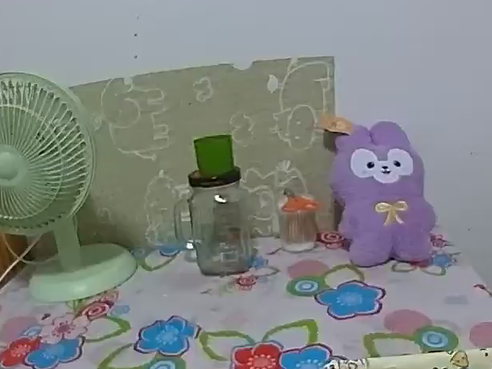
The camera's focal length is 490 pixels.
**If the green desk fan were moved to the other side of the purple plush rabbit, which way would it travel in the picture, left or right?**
Right

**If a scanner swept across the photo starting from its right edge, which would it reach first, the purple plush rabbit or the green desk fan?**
The purple plush rabbit

